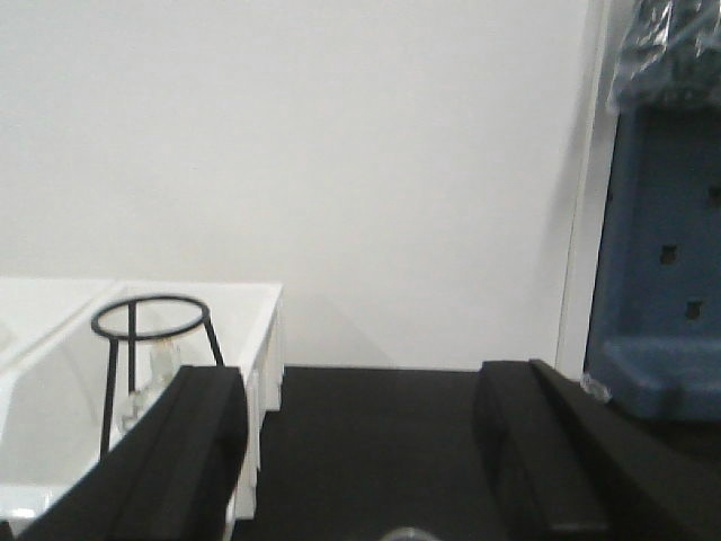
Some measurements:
Query: How far is the point at (x=197, y=44) from me, looking through this camera? Measure in mm. Number only.
Result: 537
Query: At what distance from the camera does the point at (x=85, y=127) appear? Measure in mm. Number only.
Result: 559
Query: What's the distance from my viewpoint to the point at (x=35, y=112)? Measure in mm. Number only.
Result: 555
